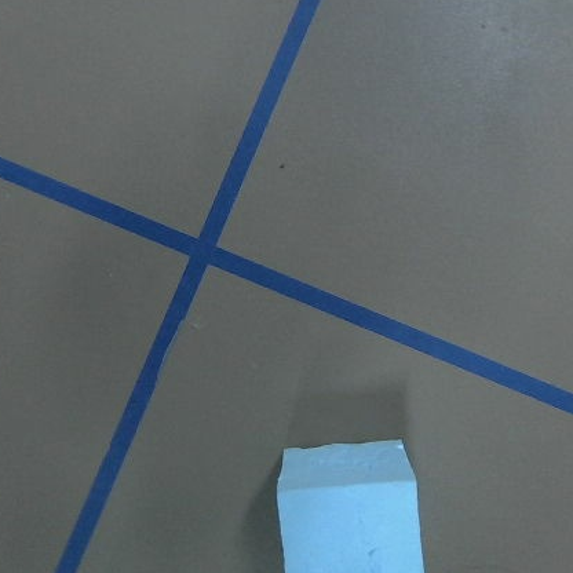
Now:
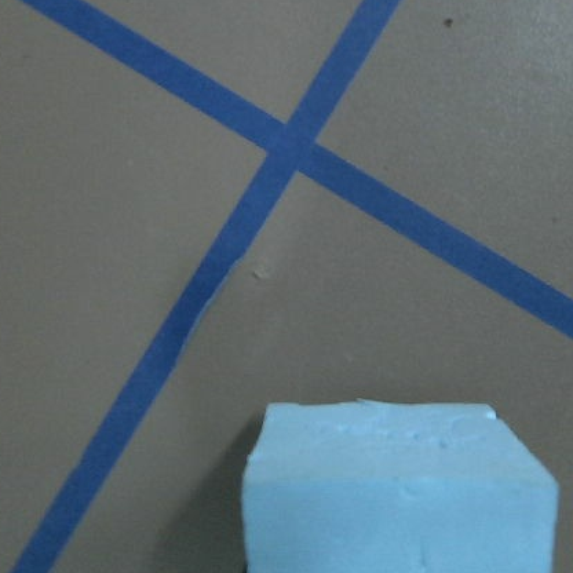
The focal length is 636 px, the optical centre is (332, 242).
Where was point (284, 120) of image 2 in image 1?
[196, 236]
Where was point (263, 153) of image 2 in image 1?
[187, 257]
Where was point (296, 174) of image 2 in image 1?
[208, 266]
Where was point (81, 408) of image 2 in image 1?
[107, 418]
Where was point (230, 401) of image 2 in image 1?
[191, 401]
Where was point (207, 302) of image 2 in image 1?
[169, 347]
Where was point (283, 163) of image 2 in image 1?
[199, 261]
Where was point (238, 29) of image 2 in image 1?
[162, 188]
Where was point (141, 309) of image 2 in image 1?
[131, 357]
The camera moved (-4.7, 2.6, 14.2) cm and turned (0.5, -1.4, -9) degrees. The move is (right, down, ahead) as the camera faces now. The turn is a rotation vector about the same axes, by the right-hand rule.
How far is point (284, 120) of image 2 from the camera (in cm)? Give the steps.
In image 1: (196, 236)
Lens distortion: small
Without the rotation = (196, 236) rotated by (-0.5, 1.4, 9) degrees = (214, 222)
Shift in y = 222 − 120 = 102 px
Pixels from centre = 222 − 242 = -20 px
Depth = (focal length × move down − pixels from centre × move ahead) ÷ shift = (636 × 2.6 − (-20) × 14.2) ÷ 102 = (1653.6 − (-284)) ÷ 102 = 1937.6 ÷ 102 = 19.0 cm
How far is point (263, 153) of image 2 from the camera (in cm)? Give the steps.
In image 1: (187, 257)
Lens distortion: small
Without the rotation = (187, 257) rotated by (-0.5, 1.4, 9) degrees = (202, 241)
Shift in y = 241 − 153 = 88 px
Pixels from centre = 241 − 242 = -1 px
Depth = (focal length × move down − pixels from centre × move ahead) ÷ shift = (636 × 2.6 − (-1) × 14.2) ÷ 88 = (1653.6 − (-14.2)) ÷ 88 = 1667.8 ÷ 88 = 19.0 cm
